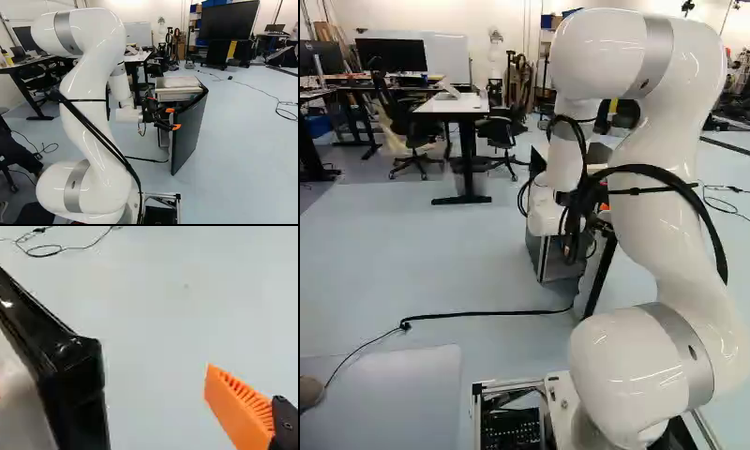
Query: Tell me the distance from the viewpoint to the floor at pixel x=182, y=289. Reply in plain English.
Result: Approximately 1.81 m.
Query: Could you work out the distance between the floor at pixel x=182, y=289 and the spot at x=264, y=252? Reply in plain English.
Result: Approximately 0.89 m.
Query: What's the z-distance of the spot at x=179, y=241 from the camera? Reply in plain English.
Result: That's 2.45 m.
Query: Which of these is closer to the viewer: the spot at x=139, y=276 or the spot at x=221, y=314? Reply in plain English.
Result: The spot at x=221, y=314, it seems.
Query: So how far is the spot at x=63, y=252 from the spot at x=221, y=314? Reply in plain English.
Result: Somewhere around 1.47 m.
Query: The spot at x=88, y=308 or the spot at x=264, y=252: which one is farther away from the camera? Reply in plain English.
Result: That would be the spot at x=264, y=252.
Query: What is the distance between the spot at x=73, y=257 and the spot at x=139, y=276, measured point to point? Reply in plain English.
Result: Close to 0.67 m.
